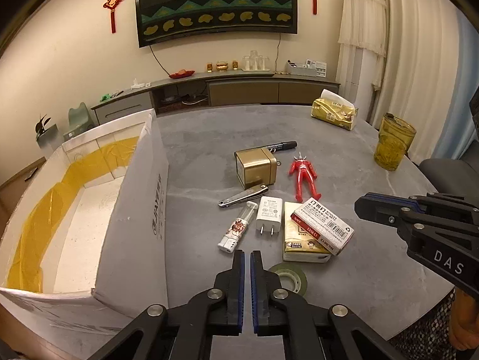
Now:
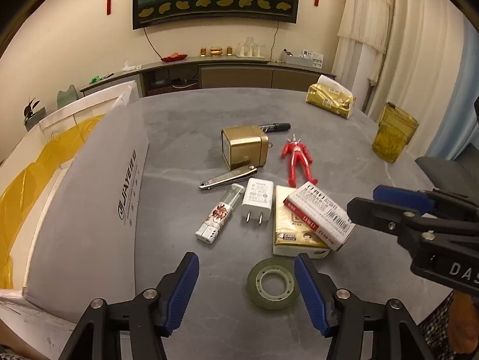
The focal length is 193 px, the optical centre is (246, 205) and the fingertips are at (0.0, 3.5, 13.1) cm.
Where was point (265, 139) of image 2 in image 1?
[273, 161]
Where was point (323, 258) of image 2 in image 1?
[325, 262]
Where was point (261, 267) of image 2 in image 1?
[274, 271]
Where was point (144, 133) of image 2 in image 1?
[164, 156]
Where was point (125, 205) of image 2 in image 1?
[156, 223]
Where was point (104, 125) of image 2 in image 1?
[138, 155]
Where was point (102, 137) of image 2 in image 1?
[135, 166]
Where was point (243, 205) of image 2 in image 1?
[257, 220]
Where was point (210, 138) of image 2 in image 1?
[225, 158]
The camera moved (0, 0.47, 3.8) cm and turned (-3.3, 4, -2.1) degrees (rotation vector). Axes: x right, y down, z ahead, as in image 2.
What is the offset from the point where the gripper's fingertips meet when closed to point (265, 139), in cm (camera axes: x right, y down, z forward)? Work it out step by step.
Match in image 1: (273, 161)
Lens distortion: too large to triangulate
Estimated depth ≈ 23.6 cm
Right of the camera ≈ 2.4 cm
Down from the camera ≈ -8.4 cm
From the fingertips = (right, down, depth) - fingertips = (2.4, -8.4, 23.6) - (0.0, 3.5, 13.1) = (2.4, -11.9, 10.5) cm
Between the fingers? no
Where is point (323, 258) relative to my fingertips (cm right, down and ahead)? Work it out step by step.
Match in image 1: (325, 262)
Lens distortion: too large to triangulate
Estimated depth ≈ 18.4 cm
Right of the camera ≈ 8.0 cm
Down from the camera ≈ 5.6 cm
From the fingertips = (right, down, depth) - fingertips = (8.0, 5.6, 18.4) - (0.0, 3.5, 13.1) = (8.0, 2.1, 5.3) cm
Between the fingers? no
